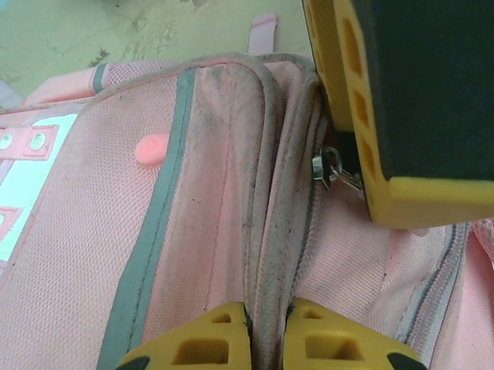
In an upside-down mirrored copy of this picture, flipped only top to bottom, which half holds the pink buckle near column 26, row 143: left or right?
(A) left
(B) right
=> (A) left
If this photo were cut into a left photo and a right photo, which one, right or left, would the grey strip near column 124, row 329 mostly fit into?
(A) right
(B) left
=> (B) left
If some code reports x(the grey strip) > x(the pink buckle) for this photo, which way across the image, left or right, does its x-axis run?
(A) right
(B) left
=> (A) right
